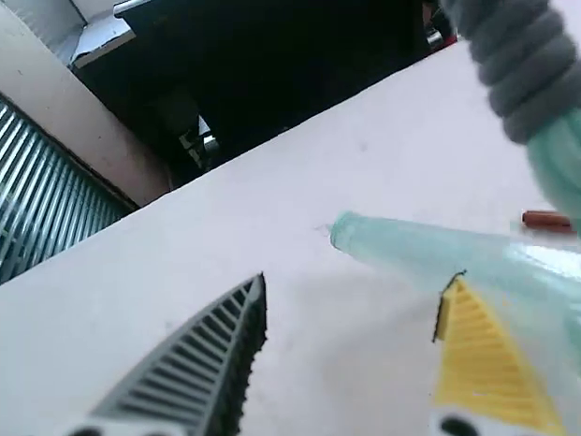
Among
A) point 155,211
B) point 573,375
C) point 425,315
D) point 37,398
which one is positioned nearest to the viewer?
point 573,375

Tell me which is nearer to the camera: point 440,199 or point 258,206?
point 440,199

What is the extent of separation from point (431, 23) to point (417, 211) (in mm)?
495

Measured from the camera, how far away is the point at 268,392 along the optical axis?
0.296 meters

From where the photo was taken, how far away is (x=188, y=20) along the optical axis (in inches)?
22.36

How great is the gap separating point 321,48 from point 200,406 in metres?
0.637

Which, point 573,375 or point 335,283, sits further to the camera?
point 335,283

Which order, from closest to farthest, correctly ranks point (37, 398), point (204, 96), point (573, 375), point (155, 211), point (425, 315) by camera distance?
point (573, 375) → point (425, 315) → point (37, 398) → point (155, 211) → point (204, 96)

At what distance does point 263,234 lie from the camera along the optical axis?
413mm

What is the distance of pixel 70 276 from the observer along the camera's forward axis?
50.0cm

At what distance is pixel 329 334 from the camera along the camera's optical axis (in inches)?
12.14

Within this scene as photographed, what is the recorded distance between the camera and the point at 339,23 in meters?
0.626

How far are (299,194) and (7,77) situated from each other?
2.963 ft

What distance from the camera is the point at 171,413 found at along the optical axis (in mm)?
79

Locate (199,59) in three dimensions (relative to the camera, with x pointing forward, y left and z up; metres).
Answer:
(0.613, 0.131, 0.229)

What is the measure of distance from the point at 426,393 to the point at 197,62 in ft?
1.758

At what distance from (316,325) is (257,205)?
171 millimetres

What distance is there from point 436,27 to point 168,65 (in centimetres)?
45.7

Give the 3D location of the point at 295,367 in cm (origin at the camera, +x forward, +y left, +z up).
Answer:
(30.1, -0.3, -10.6)

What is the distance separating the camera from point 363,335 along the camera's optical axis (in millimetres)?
297

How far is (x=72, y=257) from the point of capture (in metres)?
0.531

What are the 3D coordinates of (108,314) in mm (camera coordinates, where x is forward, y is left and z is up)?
(423, 180, -96)

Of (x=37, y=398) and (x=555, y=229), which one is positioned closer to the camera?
(x=555, y=229)
